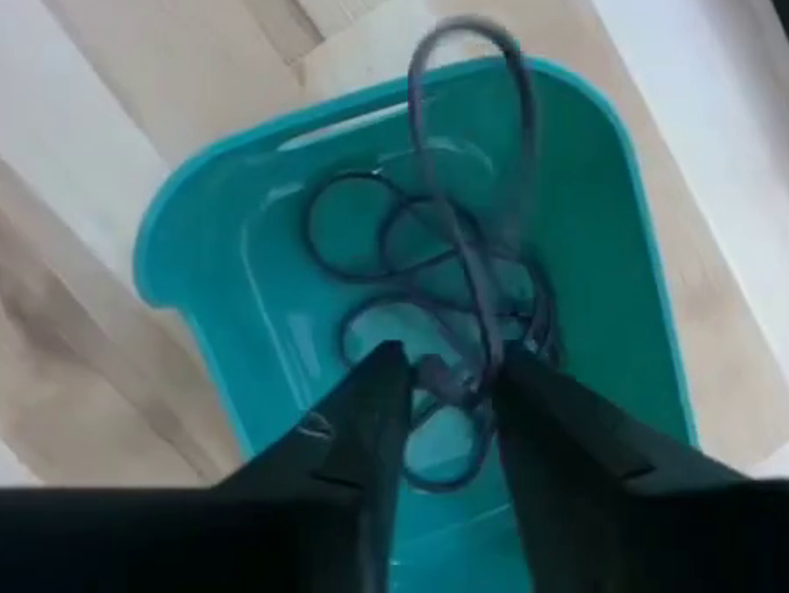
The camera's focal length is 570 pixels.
To be in line with the teal basket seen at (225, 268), the fingertips should slide 2.4 in to the left.
The estimated depth of the teal basket from the camera is 6.3 in.
